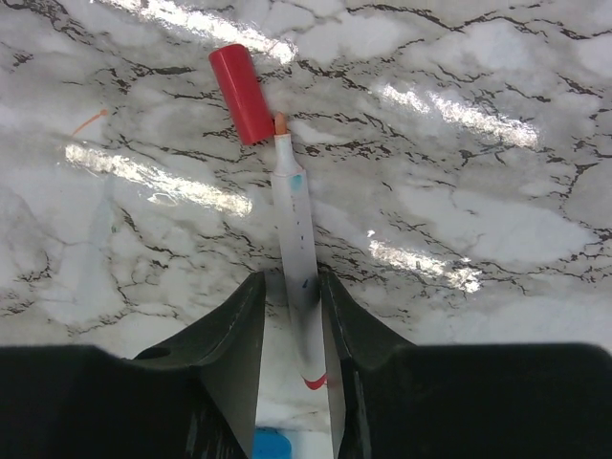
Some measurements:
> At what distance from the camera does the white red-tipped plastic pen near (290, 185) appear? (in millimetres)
~131mm
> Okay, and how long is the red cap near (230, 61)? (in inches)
~1.2in
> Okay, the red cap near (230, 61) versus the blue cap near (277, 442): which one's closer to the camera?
The red cap
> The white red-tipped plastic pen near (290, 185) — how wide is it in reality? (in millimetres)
~12mm
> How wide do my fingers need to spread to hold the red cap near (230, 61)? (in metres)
~0.012m
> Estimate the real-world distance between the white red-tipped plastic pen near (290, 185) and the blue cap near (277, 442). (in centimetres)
~12.2cm
